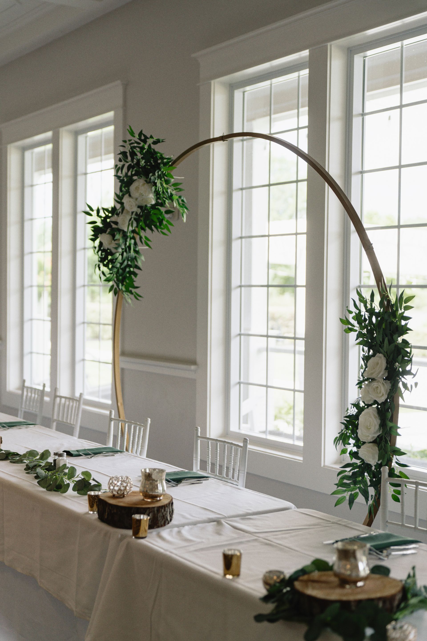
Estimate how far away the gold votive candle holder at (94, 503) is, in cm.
252.7
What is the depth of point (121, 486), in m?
2.518
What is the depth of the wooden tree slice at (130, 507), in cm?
237.3
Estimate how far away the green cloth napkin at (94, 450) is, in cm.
357.8
